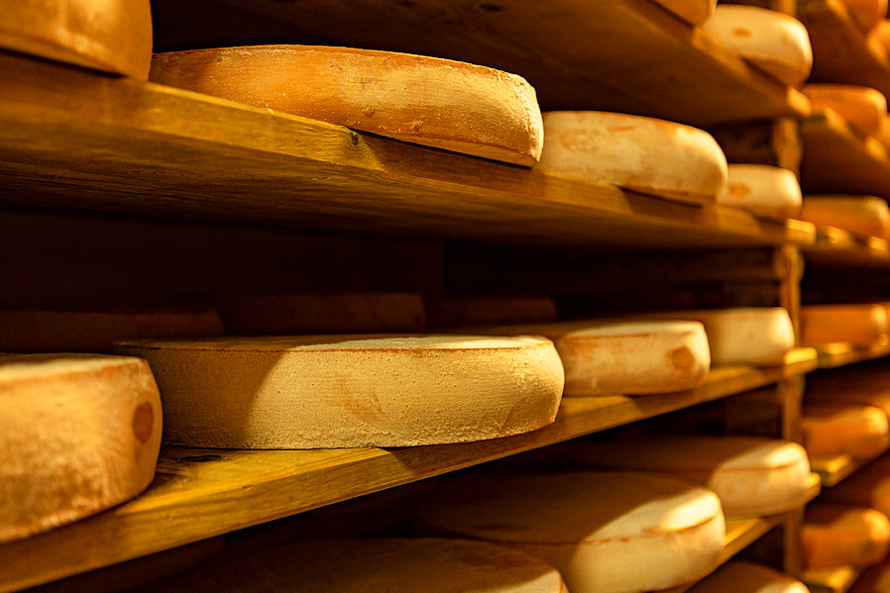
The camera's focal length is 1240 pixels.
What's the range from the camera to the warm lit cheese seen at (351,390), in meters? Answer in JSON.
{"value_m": 0.868}
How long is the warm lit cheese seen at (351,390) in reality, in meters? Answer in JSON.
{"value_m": 0.310}
